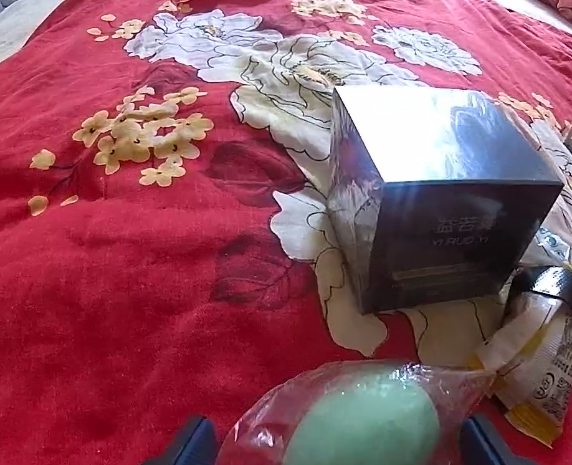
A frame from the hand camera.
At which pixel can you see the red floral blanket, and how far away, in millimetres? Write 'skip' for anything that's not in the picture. (x=64, y=268), 148 mm
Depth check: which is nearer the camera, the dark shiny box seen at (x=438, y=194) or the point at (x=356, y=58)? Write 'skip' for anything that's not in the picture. Closer: the dark shiny box seen at (x=438, y=194)
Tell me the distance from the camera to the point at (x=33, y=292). The camera is 139 mm from the point at (x=33, y=292).
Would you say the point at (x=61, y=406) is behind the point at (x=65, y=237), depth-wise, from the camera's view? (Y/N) N.
